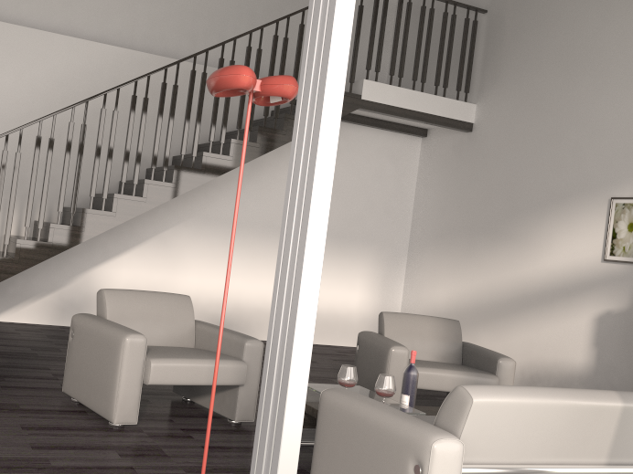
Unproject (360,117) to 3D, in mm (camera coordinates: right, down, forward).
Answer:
(526, -1434, 9740)

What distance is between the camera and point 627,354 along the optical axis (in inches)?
283

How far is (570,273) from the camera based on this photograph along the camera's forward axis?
786 cm

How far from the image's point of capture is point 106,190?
24.6 ft

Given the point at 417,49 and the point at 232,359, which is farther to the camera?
the point at 417,49

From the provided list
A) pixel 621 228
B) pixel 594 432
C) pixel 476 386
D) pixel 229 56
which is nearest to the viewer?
pixel 476 386

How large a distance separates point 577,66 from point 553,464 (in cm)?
576

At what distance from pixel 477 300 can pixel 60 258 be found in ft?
14.7

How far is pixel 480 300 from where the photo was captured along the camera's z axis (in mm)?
8942

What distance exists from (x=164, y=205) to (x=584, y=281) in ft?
14.2

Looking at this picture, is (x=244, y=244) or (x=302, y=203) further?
(x=244, y=244)

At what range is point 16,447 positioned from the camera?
3827 millimetres

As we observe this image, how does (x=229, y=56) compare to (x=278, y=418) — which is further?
(x=229, y=56)

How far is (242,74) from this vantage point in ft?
9.94

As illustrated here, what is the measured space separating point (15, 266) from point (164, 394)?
2428mm

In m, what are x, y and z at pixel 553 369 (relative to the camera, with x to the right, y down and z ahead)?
(2.25, 1.26, 7.90)

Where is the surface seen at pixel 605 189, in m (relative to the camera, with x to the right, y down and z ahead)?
(2.63, -0.44, 7.61)

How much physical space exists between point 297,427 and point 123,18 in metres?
8.34

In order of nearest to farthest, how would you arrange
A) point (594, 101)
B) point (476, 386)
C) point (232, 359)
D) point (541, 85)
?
1. point (476, 386)
2. point (232, 359)
3. point (594, 101)
4. point (541, 85)

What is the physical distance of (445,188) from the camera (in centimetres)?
974

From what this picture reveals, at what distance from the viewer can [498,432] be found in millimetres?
3002

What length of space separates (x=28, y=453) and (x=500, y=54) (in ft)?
23.1

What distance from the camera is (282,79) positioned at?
3131mm
